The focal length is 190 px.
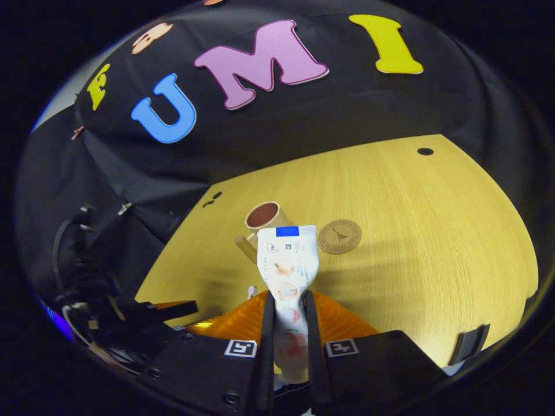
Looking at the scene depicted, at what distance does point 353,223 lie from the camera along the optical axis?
0.377 m

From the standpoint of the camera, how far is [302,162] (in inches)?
28.13

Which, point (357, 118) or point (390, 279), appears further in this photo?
point (357, 118)

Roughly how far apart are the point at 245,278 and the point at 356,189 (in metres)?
0.376

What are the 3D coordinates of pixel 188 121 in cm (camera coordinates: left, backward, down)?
(34.6, -58.8, -37.8)

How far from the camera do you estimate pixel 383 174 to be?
0.451 meters

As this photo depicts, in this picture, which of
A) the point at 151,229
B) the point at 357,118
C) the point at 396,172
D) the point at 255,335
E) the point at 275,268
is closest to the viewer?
the point at 255,335

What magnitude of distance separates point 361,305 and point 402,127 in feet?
2.133

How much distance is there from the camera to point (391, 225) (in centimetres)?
32.4

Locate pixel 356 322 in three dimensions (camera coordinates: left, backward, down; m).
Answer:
(-0.044, -0.080, 0.074)

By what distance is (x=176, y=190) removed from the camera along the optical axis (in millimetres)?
917

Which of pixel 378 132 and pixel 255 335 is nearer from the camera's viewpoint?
pixel 255 335

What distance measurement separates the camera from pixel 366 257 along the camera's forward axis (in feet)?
0.988

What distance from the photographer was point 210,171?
840 mm

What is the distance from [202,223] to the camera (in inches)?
28.21

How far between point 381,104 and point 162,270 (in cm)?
103.4

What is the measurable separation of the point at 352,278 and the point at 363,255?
56 mm

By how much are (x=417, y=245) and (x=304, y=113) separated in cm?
54.8

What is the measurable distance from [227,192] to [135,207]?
0.645 m

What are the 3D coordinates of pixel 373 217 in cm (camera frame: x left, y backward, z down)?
(-20.6, -36.4, 2.2)

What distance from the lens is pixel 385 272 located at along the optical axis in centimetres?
25.8

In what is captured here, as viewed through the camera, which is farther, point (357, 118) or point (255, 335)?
point (357, 118)

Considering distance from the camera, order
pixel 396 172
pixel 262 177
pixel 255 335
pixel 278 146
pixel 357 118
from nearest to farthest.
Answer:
pixel 255 335 → pixel 396 172 → pixel 357 118 → pixel 278 146 → pixel 262 177
